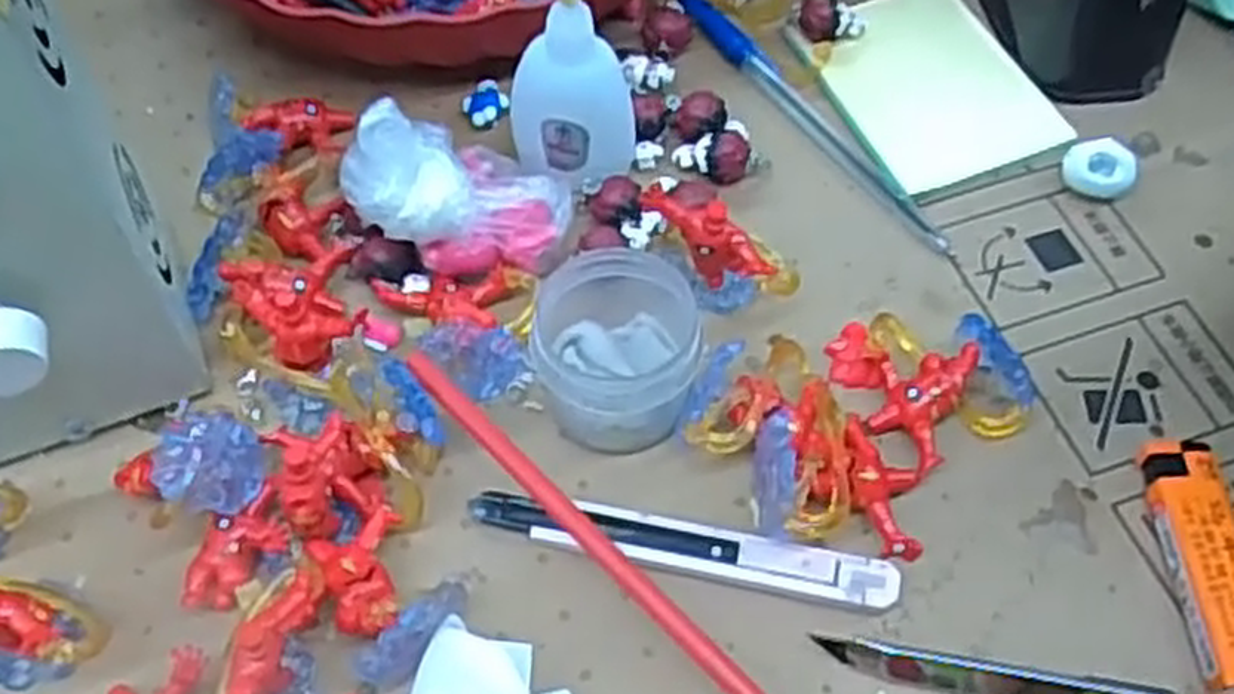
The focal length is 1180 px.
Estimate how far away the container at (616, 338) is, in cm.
39.0
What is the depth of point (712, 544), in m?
0.360
